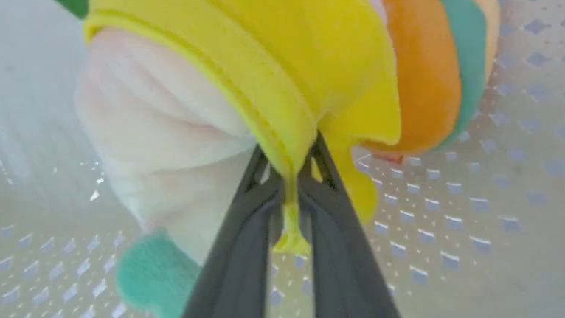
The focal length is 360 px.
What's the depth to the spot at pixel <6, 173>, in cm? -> 20.4 cm.
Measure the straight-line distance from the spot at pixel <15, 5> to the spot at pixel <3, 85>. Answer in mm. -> 42 mm.
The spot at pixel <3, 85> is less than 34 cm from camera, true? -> Yes.
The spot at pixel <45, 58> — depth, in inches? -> 7.4 in.
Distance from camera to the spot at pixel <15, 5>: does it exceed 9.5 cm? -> Yes.
